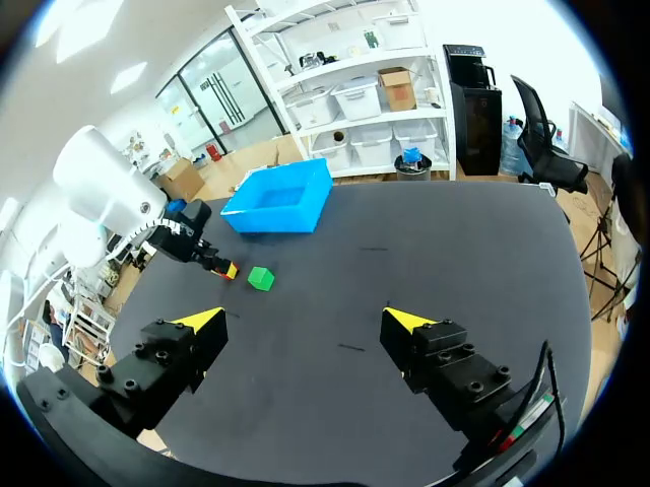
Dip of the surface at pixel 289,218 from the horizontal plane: 87°
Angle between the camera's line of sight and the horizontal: 45°
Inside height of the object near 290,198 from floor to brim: 0.07 m
